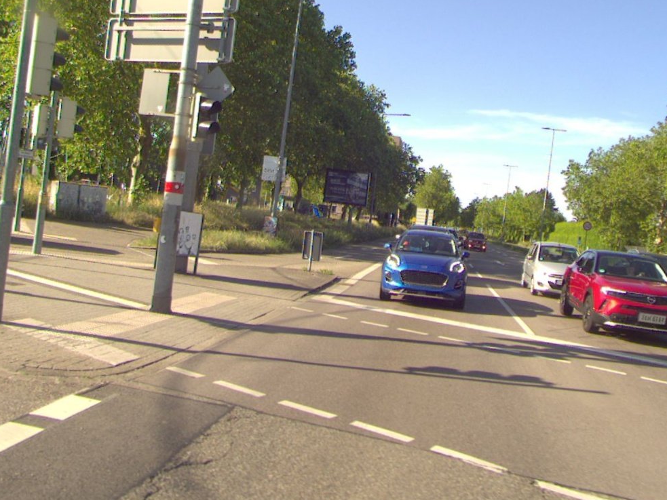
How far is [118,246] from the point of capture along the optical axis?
20425mm

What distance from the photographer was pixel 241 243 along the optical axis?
24.2m

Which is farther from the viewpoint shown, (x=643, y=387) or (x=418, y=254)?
(x=418, y=254)

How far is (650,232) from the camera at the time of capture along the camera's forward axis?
75.8m

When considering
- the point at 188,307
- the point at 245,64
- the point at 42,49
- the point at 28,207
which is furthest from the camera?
the point at 245,64

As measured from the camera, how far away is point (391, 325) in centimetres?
1094

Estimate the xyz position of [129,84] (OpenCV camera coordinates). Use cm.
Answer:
(-847, -661, 2744)

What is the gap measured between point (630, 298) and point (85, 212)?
68.1 feet

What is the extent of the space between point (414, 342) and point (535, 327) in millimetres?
4148

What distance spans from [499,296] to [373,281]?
11.4 ft

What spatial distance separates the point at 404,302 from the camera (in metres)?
14.5

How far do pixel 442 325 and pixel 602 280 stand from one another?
10.8ft

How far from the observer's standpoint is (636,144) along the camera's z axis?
7169 cm

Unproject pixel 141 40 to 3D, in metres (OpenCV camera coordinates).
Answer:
(-2.83, -2.96, 9.69)

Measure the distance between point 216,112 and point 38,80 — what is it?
245 cm

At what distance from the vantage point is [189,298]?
11042mm

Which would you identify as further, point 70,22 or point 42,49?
point 70,22

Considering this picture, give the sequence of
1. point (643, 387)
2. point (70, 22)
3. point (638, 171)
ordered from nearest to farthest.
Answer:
point (643, 387)
point (70, 22)
point (638, 171)

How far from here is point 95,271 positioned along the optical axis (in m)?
12.6

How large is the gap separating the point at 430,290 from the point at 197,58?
22.1ft

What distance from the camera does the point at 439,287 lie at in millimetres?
13544

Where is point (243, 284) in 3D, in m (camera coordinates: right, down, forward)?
(-1.87, 0.68, 13.91)

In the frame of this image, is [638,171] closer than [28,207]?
No
